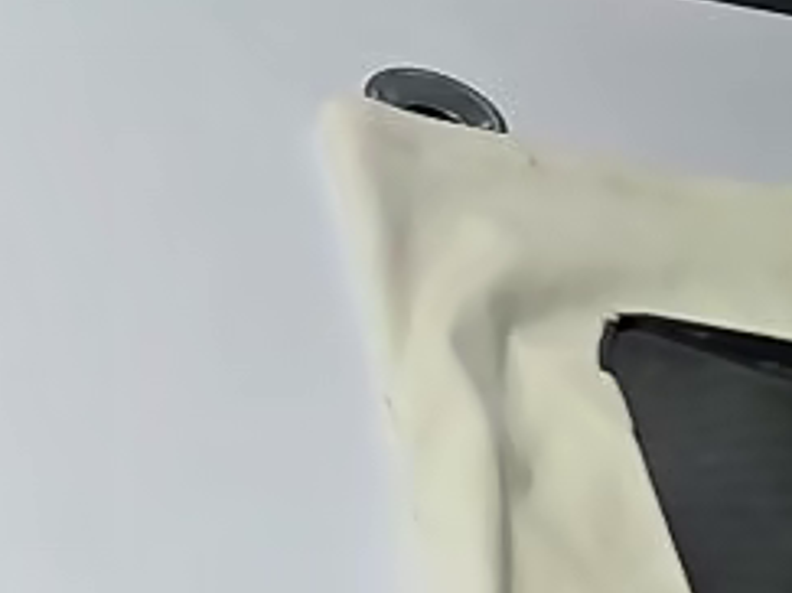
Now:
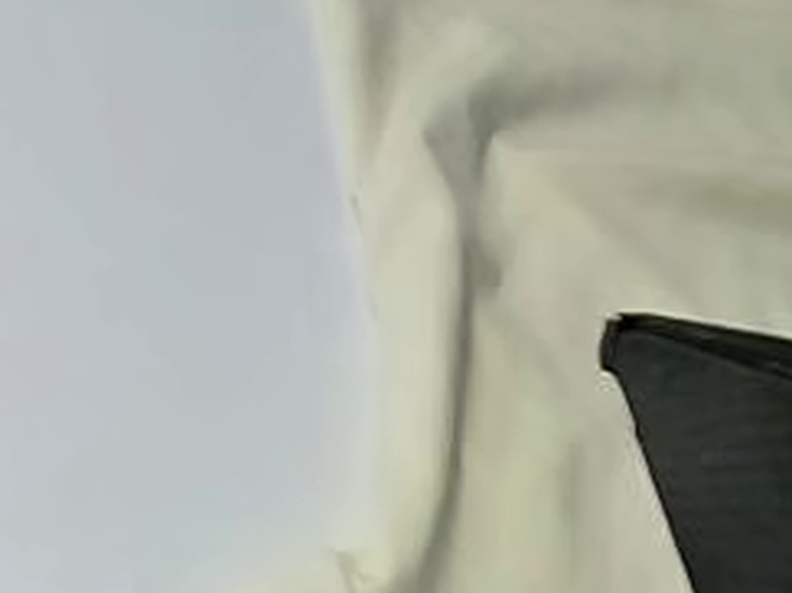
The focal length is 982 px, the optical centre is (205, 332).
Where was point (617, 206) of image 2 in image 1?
hidden
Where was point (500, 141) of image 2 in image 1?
[518, 340]
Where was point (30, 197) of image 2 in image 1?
[94, 411]
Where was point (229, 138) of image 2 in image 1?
[272, 345]
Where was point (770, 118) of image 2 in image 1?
[764, 310]
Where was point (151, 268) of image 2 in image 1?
[209, 481]
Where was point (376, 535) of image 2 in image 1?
out of view
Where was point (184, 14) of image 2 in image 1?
[223, 223]
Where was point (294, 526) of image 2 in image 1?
out of view
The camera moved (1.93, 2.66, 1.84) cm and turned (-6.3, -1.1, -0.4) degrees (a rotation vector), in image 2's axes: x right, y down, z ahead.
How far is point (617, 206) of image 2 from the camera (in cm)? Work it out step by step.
In image 1: hidden, so can't triangulate
Depth by eye ≈ 29.3 cm
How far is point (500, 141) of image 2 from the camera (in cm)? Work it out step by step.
In image 1: (518, 340)
Lens distortion: small
Without the rotation = (518, 340) rotated by (6.3, 1.1, 0.4) degrees = (541, 234)
Disparity in y = 234 - 141 = 93 px
Pixels from centre = 234 - 332 = -98 px
Depth = (focal length × move down - pixels from centre × move ahead) / disparity = (982 × 2.66 - (-98) × 1.84) / 93 = (2612.12 - (-180.32)) / 93 = 2792.44 / 93 = 30.0 cm
